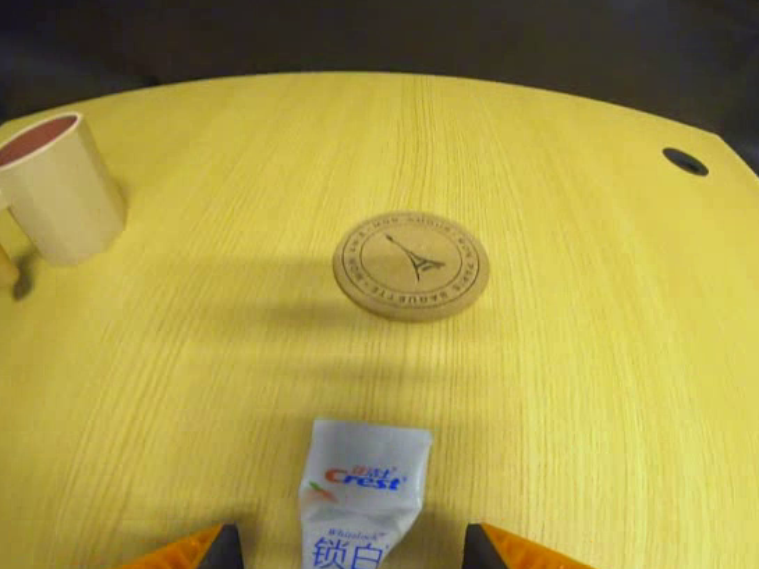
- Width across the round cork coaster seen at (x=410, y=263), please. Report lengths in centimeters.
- 8.9 cm
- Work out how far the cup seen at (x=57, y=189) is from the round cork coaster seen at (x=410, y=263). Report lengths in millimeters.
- 223 mm
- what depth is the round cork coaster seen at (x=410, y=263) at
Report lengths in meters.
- 0.255 m
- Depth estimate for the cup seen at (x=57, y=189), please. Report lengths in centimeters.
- 22.0 cm
